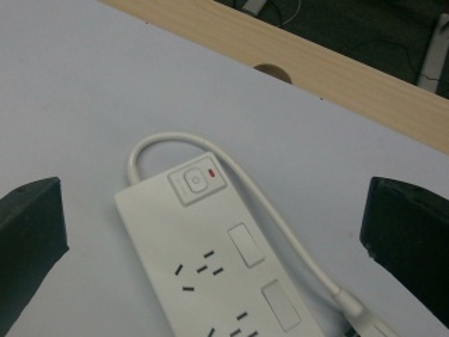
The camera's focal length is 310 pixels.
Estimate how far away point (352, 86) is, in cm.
34.0
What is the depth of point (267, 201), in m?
0.23
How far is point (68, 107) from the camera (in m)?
0.28
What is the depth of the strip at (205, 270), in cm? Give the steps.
True span ≈ 8.5 cm
Opposite edges: (157, 298), (264, 237)
Span in the image = √((264 − 157)² + (298 − 237)²) = 123 px
Distance from the camera = focal length × true span ÷ span in the image = 310 × 8.5 ÷ 123 = 21.4 cm
